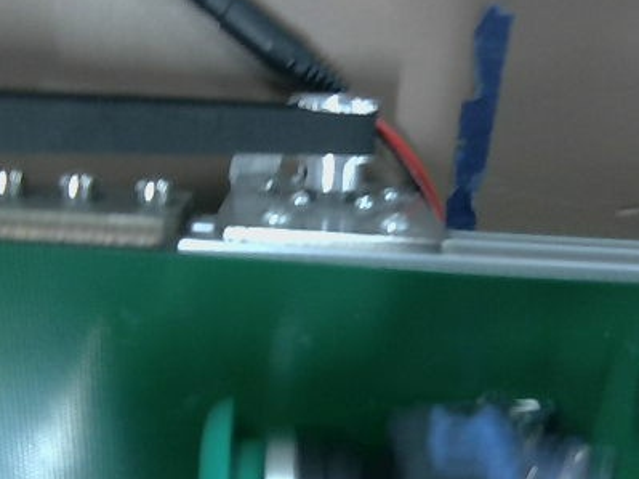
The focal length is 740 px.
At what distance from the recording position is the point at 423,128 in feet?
0.710

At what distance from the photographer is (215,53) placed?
0.682 feet

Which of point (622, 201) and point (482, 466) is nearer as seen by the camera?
point (482, 466)

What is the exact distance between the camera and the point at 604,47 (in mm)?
213

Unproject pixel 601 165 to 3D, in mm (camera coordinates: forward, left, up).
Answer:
(221, -85, 22)

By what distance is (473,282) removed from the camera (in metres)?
0.159

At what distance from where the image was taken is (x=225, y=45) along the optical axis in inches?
8.15

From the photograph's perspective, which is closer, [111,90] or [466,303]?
[466,303]

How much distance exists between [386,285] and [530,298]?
0.032 meters

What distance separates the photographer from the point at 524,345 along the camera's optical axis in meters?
0.163

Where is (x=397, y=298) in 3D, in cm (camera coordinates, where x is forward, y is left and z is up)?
(15.9, -1.7, -1.3)

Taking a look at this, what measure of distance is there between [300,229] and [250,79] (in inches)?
2.54

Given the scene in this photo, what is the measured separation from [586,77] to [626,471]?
111mm

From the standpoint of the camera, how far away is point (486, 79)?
21.3 cm

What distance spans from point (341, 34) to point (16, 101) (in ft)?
0.298

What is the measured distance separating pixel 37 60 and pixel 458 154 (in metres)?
0.120

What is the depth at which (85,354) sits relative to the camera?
0.159 m

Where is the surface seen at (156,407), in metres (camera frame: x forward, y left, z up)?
(0.162, 0.036, -0.037)

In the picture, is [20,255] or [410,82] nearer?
[20,255]

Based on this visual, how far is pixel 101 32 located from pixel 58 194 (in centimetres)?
6.2

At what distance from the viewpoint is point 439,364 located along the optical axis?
0.536 feet
